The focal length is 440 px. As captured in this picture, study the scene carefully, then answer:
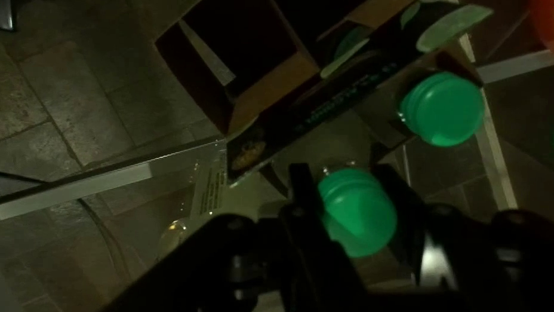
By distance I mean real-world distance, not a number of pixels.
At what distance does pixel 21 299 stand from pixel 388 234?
1.296ft

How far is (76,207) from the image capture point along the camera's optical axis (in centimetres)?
37.0

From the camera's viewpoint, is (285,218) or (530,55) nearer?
(285,218)

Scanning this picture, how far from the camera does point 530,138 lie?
38.5 cm

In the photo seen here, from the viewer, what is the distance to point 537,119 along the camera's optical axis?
376 millimetres

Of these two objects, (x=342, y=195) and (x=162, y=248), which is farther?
(x=162, y=248)

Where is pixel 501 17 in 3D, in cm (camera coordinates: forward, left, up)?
(33.5, -17.1, 10.6)

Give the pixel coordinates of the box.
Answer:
(334, 97)

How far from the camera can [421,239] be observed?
0.123 m

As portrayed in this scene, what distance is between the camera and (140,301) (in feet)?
0.298

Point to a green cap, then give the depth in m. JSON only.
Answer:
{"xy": [357, 214], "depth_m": 0.135}

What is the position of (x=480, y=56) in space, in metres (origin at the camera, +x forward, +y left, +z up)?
(0.347, -0.160, 0.078)

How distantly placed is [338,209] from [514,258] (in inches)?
1.90

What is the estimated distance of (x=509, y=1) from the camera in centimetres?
33.0

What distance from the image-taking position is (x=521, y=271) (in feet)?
0.391

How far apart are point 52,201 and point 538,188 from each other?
1.399 feet

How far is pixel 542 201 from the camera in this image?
0.414 meters

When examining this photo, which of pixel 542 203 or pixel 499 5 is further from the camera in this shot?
pixel 542 203

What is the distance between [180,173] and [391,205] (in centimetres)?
25.3
